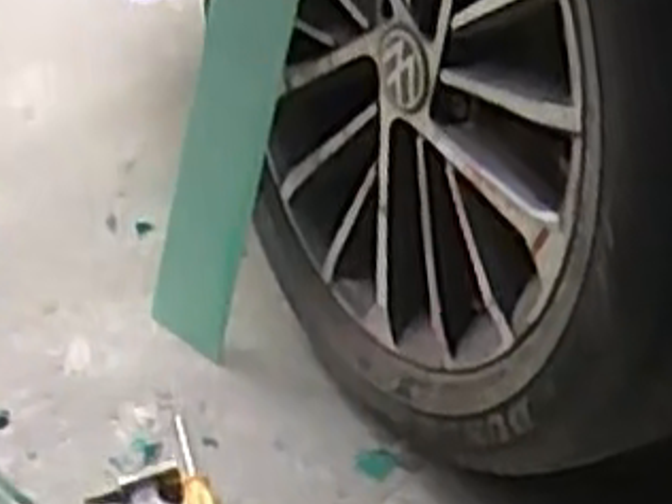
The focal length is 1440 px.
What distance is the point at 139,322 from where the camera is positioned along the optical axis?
129.7 cm

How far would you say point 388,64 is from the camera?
108.7cm

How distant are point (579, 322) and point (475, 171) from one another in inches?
5.41

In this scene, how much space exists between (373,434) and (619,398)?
0.991 feet

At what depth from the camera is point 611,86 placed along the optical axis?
86.1 centimetres

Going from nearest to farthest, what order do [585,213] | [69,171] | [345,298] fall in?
[585,213] → [345,298] → [69,171]

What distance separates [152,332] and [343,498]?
24.6cm

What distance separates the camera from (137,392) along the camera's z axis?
124.0 cm

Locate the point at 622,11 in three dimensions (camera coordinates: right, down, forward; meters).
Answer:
(0.158, -0.132, 0.827)

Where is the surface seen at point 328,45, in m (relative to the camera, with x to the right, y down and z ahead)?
(-0.007, -0.160, 1.143)

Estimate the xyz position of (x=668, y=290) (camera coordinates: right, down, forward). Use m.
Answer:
(0.197, 0.024, 0.869)

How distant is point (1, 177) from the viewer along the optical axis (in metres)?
1.544

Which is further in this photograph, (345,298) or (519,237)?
(345,298)

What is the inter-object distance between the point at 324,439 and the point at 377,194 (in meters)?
0.220

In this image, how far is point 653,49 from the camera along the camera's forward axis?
0.821 metres

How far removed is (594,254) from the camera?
2.957 feet

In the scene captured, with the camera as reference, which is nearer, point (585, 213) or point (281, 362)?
point (585, 213)

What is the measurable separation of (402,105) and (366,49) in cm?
5.3

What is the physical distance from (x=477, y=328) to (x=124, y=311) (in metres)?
0.394

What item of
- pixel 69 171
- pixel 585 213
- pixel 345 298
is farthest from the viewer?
pixel 69 171

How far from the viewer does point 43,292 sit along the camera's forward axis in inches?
53.08

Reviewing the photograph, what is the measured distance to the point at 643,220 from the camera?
0.862 m

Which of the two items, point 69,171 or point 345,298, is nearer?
point 345,298
